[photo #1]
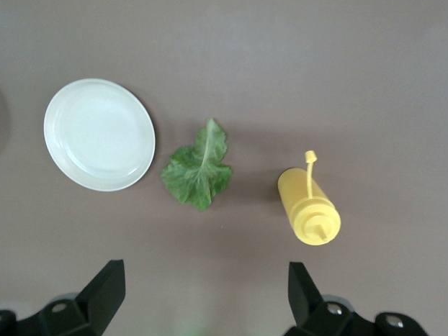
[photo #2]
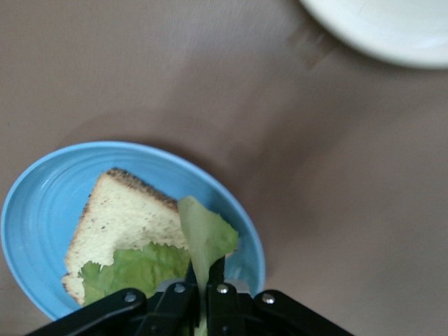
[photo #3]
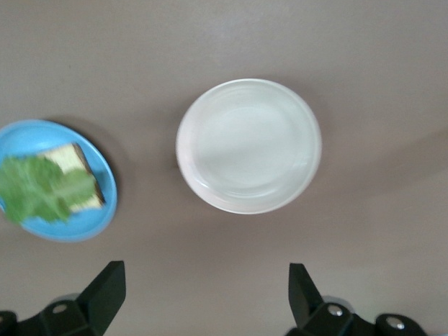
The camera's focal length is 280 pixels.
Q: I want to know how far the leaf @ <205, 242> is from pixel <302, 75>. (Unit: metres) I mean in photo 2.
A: Around 0.115 m, point to point.
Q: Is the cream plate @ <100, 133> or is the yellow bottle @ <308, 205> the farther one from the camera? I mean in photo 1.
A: The cream plate, it's more distant.
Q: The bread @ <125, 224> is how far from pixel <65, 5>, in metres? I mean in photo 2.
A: 0.148 m
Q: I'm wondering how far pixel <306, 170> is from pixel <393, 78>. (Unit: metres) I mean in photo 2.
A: Roughly 0.077 m.
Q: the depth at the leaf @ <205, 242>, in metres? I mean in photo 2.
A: 0.153 m, roughly.
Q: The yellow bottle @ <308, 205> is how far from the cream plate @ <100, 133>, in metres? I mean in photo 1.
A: Just about 0.384 m.
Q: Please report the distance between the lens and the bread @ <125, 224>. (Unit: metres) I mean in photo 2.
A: Somewhere near 0.207 m.
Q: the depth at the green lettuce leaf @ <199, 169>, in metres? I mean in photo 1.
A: Looks like 0.502 m.
